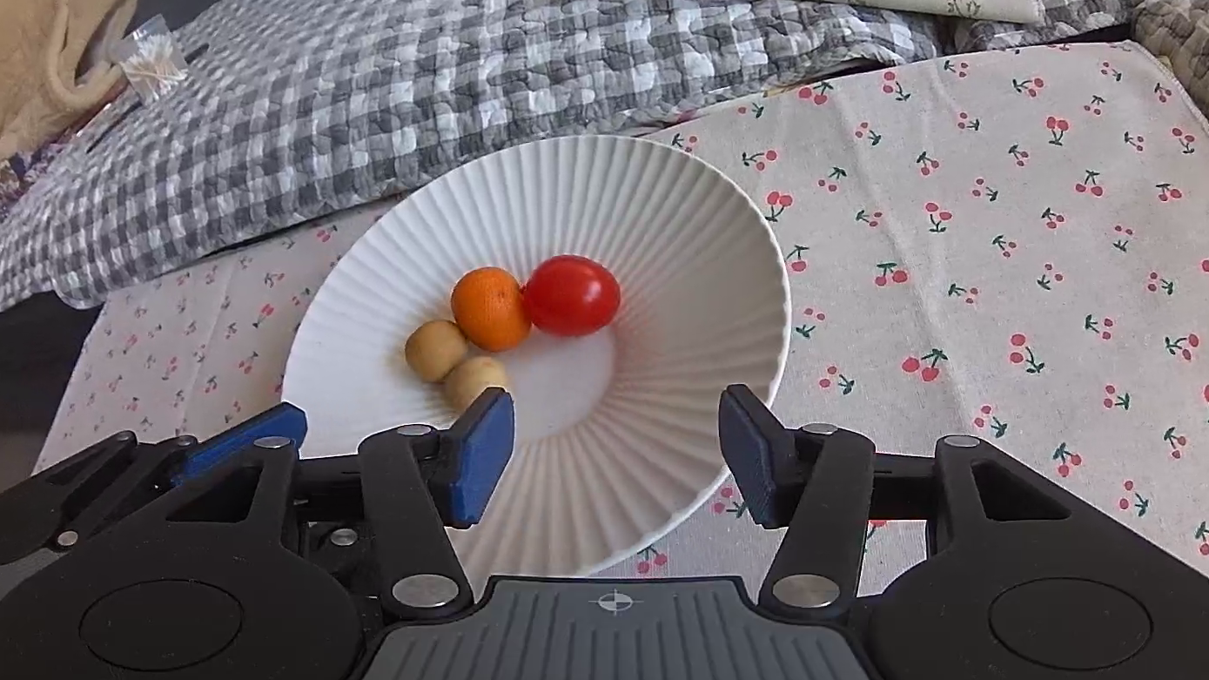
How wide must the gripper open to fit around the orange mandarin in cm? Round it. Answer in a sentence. Width-wise, the orange mandarin comes in at 3 cm.
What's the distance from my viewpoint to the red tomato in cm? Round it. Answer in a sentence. Measured from the camera, the red tomato is 26 cm away.
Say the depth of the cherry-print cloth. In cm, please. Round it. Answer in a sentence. The distance between the lens and the cherry-print cloth is 23 cm.
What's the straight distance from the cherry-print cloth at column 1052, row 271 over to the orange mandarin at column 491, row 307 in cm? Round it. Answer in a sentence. Taking depth into account, the cherry-print cloth and the orange mandarin are 24 cm apart.
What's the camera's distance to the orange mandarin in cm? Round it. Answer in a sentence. In this image, the depth of the orange mandarin is roughly 26 cm.
